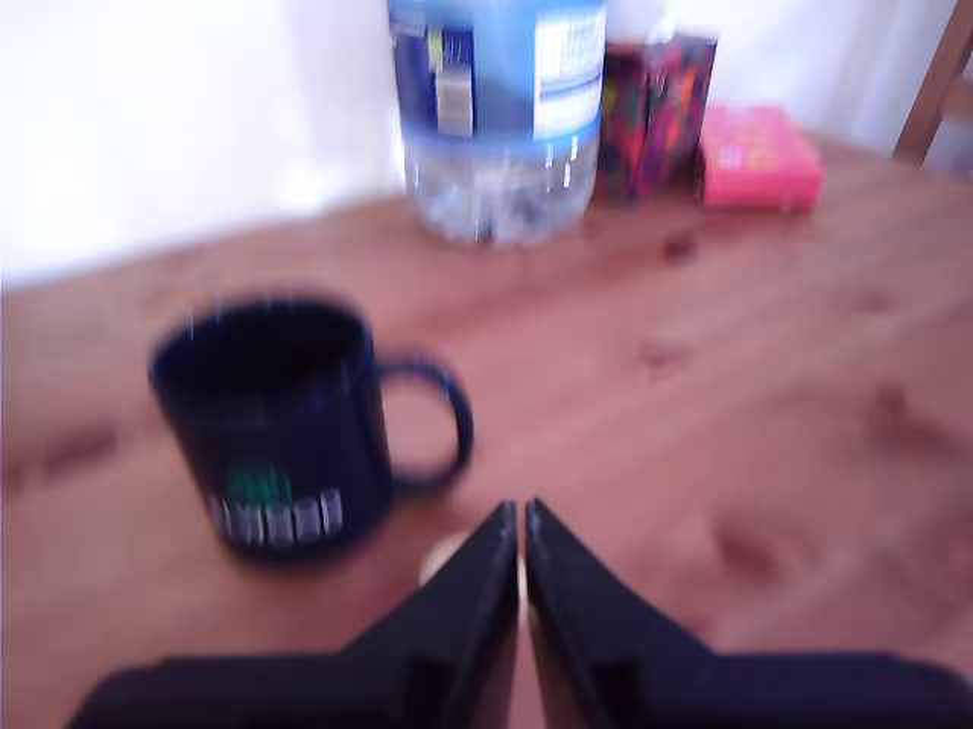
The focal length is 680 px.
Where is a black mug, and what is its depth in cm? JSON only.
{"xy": [268, 386], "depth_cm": 30.9}
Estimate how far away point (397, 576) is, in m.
0.288
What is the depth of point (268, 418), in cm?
23.1
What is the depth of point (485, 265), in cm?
50.5
